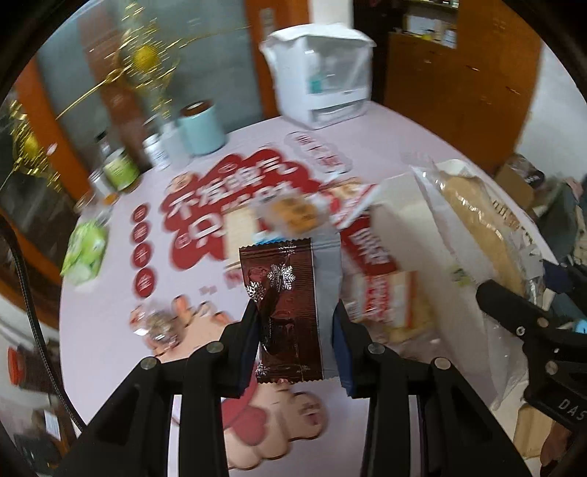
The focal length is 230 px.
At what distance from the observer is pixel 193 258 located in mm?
366

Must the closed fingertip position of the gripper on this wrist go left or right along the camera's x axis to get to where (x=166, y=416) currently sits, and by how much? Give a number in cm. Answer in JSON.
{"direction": "left", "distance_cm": 4.3}

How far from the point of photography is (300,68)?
416mm

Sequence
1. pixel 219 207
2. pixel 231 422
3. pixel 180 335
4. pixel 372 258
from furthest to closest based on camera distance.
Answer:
pixel 219 207, pixel 372 258, pixel 180 335, pixel 231 422

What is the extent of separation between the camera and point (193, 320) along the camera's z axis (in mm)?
304

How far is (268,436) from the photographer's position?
0.208 meters

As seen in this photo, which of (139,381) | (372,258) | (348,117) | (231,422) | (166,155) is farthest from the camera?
(348,117)

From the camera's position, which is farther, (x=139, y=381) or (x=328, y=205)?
(x=328, y=205)

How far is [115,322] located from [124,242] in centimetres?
19.0

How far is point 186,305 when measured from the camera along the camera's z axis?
31.8 centimetres

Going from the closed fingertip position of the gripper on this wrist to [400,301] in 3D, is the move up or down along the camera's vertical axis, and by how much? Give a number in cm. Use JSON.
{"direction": "down", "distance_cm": 2.9}

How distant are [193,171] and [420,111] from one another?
6.889ft

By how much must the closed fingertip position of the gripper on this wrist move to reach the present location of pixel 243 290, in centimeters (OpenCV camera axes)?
(-7.2, 2.6, 19.7)

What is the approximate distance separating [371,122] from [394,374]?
72.5 cm

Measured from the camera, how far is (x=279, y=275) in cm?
11.8

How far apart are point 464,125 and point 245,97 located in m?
1.786

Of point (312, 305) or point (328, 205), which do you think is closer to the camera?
point (312, 305)

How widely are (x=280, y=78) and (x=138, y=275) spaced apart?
596mm

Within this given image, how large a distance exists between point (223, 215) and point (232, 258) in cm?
10.9

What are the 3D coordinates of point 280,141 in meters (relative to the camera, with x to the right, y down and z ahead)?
(-0.031, -0.288, 0.555)

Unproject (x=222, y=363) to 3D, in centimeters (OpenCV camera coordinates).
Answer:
(-2.6, 4.2, 7.3)

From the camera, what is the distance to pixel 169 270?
356 millimetres

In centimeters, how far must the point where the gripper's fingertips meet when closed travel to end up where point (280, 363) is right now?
3.4

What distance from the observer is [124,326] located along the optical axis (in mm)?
299

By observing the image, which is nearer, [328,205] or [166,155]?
[328,205]

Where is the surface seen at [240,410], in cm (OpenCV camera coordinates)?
(-6.5, 20.7, 22.9)

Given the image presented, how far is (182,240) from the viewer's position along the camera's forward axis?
39.1cm
